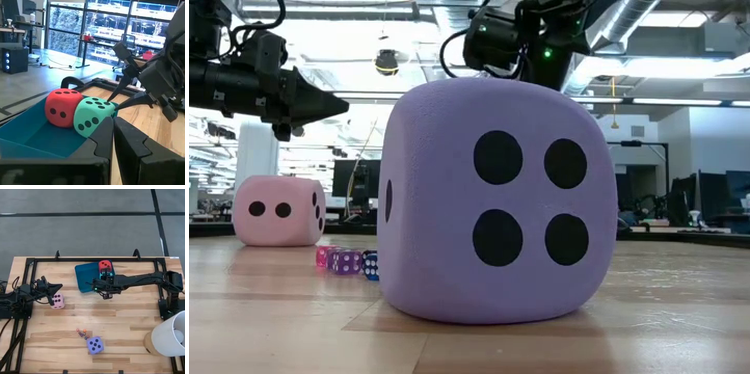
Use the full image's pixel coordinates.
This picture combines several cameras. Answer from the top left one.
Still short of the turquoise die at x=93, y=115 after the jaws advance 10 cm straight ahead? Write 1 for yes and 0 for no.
1
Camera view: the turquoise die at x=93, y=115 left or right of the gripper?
That's left.
